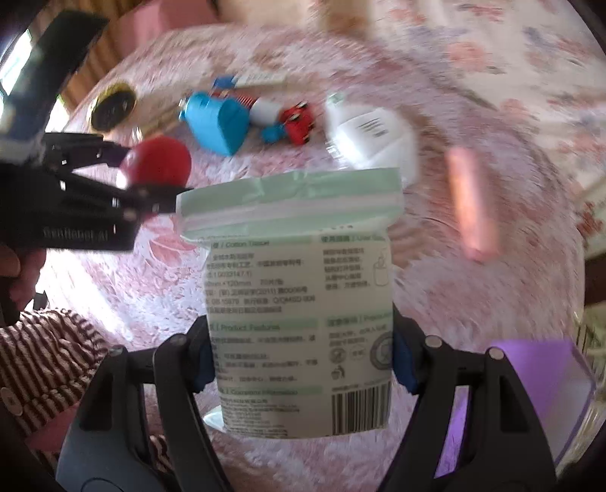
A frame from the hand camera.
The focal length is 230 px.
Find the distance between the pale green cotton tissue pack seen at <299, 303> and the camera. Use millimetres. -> 77 millimetres
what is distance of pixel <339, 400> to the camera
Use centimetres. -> 7.4 centimetres
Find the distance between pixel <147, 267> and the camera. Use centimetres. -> 14.5 centimetres
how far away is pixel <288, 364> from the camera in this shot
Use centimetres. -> 7.3 centimetres
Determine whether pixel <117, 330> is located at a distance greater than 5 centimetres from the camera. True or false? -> True
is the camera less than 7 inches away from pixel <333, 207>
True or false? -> True
